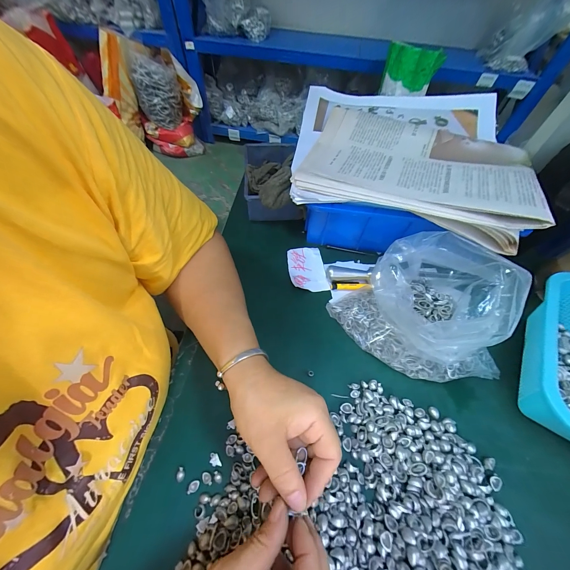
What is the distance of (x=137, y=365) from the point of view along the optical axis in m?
0.20

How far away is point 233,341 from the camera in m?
0.23

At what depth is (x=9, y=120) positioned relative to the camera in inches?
4.57

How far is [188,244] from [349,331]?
21.5cm

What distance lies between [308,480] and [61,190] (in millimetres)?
249

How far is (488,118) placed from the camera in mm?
384

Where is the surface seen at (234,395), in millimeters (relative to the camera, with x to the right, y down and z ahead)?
(-41, 90, 206)

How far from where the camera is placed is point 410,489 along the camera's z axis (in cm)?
23.1

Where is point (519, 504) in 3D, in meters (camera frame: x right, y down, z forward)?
(0.221, 0.207, 0.237)

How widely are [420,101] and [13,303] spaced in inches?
21.87

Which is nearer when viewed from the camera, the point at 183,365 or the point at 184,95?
the point at 183,365

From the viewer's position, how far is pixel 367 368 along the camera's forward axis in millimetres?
301

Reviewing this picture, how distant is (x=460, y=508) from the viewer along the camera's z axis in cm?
22.0

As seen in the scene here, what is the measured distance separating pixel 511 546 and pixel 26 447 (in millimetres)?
377

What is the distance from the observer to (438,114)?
1.296 feet

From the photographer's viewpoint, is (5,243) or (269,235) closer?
(5,243)

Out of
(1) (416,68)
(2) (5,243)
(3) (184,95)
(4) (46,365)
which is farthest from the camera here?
(3) (184,95)

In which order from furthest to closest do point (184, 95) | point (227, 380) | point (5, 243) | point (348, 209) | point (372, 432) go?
point (184, 95), point (348, 209), point (372, 432), point (227, 380), point (5, 243)

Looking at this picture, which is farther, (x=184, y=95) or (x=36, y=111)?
(x=184, y=95)

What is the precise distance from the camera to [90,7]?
5.738 ft

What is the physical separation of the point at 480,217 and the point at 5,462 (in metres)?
0.42

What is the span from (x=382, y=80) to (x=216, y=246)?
4.179 feet

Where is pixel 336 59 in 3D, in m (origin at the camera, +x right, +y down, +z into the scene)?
(0.323, -1.417, 1.587)
